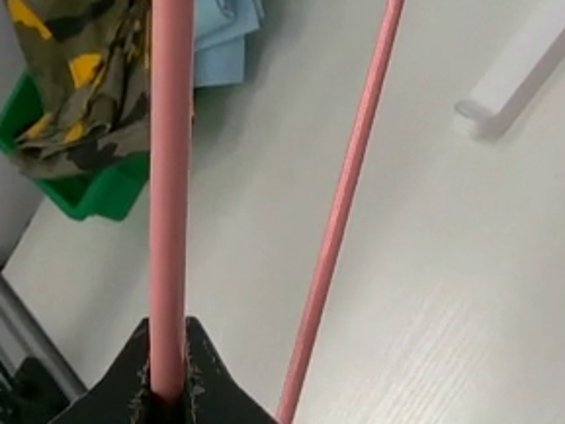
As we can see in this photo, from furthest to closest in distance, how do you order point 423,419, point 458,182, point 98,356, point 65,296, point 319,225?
point 65,296 → point 98,356 → point 319,225 → point 458,182 → point 423,419

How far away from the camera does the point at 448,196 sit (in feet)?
1.825

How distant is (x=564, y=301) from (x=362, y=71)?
25.3 cm

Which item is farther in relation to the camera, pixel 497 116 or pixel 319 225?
pixel 319 225

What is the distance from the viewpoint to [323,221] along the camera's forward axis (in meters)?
0.613

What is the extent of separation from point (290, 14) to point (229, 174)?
160mm

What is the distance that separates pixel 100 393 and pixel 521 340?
430 millimetres

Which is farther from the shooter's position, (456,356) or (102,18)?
(102,18)

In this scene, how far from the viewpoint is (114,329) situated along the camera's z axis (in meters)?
0.723

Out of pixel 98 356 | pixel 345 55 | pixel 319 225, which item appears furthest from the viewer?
pixel 98 356

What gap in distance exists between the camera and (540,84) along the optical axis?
21.30 inches

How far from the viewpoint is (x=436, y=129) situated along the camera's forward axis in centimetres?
58.0

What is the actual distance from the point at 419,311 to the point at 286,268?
12.4cm

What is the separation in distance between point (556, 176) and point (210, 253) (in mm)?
295

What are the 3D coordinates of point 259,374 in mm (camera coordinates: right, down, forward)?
(-19, 127, 603)

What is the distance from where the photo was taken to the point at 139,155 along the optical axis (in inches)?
26.55

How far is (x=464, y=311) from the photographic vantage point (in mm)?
520

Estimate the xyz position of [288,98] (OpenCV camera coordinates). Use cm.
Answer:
(0.4, -10.0, 68.3)

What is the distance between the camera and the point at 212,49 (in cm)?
66.7

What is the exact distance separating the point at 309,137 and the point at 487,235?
0.184 meters

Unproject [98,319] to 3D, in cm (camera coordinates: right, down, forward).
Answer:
(-18.2, 10.7, 74.2)

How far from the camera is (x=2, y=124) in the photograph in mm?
864

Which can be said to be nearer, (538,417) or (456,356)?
(538,417)
